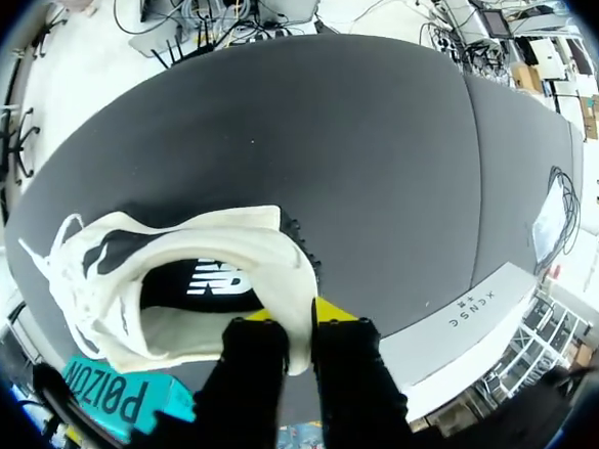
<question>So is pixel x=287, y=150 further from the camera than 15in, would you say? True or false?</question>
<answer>false</answer>
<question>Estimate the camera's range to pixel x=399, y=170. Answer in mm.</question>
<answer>Approximately 220mm.</answer>
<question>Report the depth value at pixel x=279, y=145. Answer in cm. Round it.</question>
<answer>It's 20cm away.</answer>
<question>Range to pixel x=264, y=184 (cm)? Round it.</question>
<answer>That's 21cm.</answer>
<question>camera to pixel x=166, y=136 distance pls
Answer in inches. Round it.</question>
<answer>Estimated at 7in.</answer>
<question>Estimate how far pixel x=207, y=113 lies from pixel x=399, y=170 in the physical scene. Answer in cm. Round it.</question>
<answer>I get 21cm.</answer>
